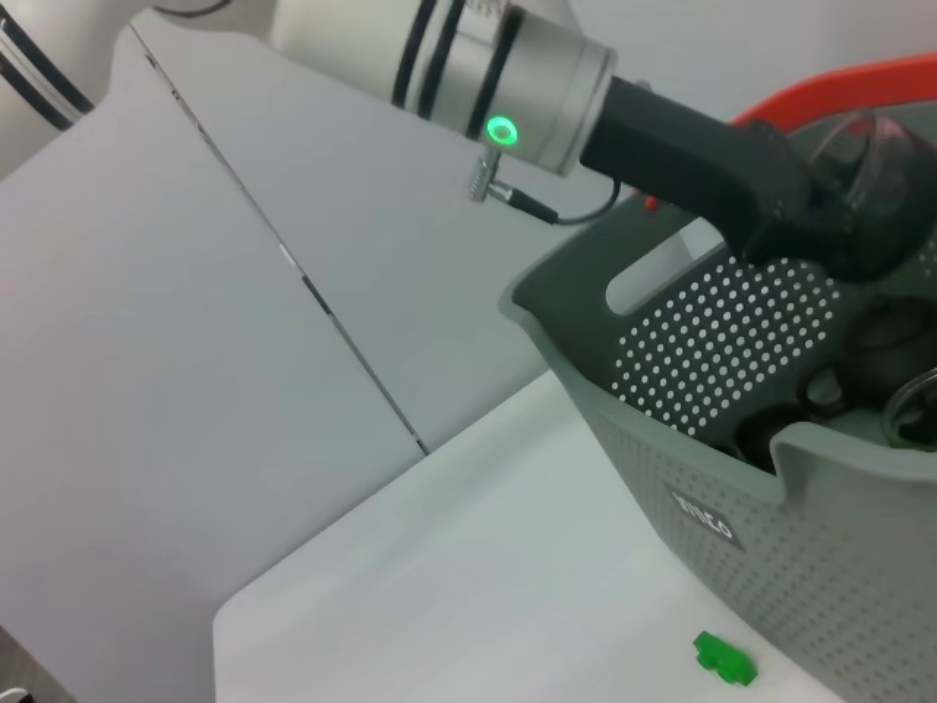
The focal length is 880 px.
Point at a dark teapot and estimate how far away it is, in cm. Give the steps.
Position in the image: (889, 347)
Endpoints: (846, 331), (903, 386)
Size in the image = √((903 − 846)² + (386 − 331)²) = 79 px
Physical size ≈ 5.0 cm
Depth = focal length × physical size ÷ size in the image = 880 × 5.0 ÷ 79 = 55.7 cm
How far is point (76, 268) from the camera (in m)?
0.715
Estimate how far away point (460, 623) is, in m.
0.605
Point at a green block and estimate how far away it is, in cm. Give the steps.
Position in the image: (721, 658)
Endpoints: (695, 642), (753, 678)
Size in the image = √((753 − 695)² + (678 − 642)²) = 68 px
Physical size ≈ 3.4 cm
Depth = focal length × physical size ÷ size in the image = 880 × 3.4 ÷ 68 = 44.0 cm
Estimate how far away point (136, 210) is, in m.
0.721
